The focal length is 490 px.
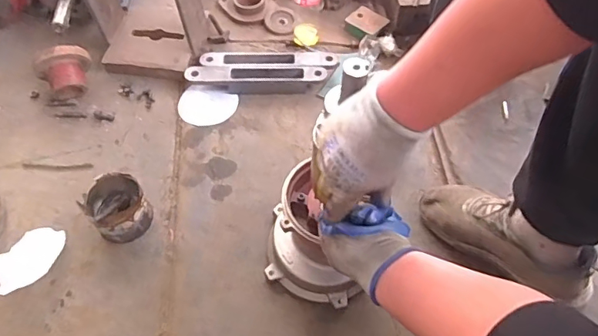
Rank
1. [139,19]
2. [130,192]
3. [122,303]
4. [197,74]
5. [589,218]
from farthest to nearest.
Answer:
[139,19] > [197,74] > [130,192] > [122,303] > [589,218]

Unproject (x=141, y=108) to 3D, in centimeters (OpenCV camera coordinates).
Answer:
(-33.8, -12.8, 104.7)

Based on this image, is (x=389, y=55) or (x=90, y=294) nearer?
(x=90, y=294)

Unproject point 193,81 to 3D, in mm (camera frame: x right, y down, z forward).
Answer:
(-225, -184, 1034)

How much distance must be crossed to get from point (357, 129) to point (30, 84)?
91.8 centimetres

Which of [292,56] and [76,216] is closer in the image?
[76,216]

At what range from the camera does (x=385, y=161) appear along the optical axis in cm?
46.9

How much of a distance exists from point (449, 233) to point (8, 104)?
3.161 ft

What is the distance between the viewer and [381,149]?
0.466 metres

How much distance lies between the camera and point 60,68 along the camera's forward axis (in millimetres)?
1022

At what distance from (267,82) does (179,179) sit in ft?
0.919

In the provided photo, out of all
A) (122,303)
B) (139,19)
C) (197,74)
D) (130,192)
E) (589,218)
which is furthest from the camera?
(139,19)

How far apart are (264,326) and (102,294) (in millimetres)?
284

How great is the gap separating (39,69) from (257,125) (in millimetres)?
478

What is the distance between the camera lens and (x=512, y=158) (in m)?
0.974

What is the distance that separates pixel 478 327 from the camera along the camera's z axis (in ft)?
1.304

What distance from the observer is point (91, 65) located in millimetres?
1086

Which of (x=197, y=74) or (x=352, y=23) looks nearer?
(x=197, y=74)

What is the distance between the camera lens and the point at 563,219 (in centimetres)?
68.0

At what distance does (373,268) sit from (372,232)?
50mm

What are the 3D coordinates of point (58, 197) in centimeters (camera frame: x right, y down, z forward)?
(-45.6, 5.6, 92.4)

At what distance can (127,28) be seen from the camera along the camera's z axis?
113.8cm

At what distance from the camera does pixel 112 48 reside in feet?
3.618
